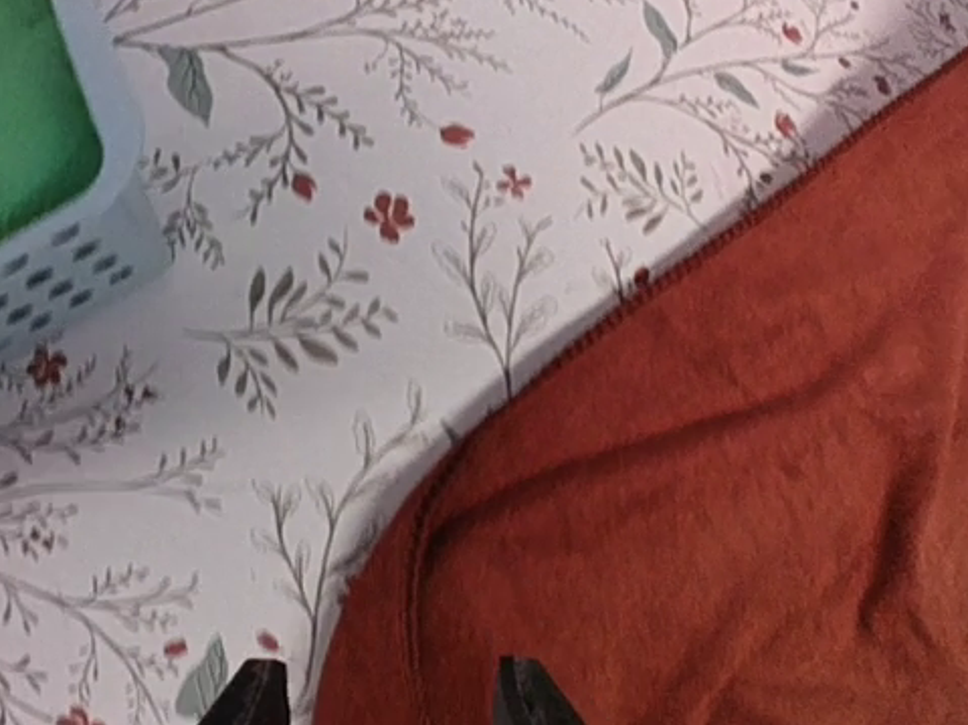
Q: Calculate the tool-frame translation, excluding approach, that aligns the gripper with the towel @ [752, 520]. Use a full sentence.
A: The alignment correction needed for the towel @ [752, 520] in the gripper frame is 12.8 cm right and 6.4 cm down.
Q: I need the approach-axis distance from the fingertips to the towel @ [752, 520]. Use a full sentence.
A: Moving straight along its axis, the tool tip reaches the level of the towel @ [752, 520] after 10.6 cm.
